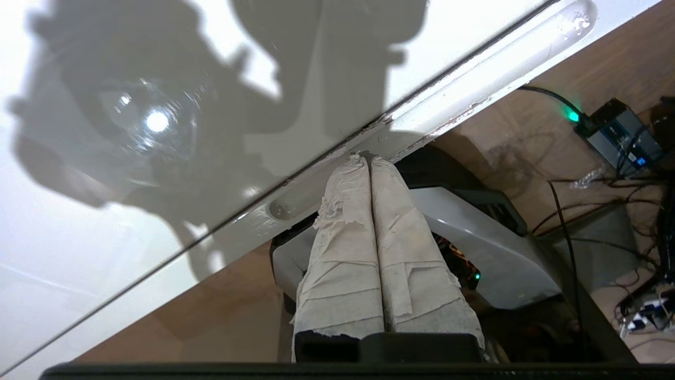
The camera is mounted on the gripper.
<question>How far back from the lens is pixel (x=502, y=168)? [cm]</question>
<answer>The camera is 87.4 cm from pixel (x=502, y=168).</answer>
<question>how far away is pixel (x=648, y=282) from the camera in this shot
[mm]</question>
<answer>1174 mm or so.</answer>
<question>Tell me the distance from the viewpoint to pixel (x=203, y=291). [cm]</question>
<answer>117.2 cm, roughly.</answer>
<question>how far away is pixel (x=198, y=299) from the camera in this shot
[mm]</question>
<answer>That's 1200 mm.</answer>
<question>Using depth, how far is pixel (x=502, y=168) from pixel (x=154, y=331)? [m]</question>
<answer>It comes to 1.412 m.</answer>
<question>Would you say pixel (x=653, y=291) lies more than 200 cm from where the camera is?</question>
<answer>no</answer>
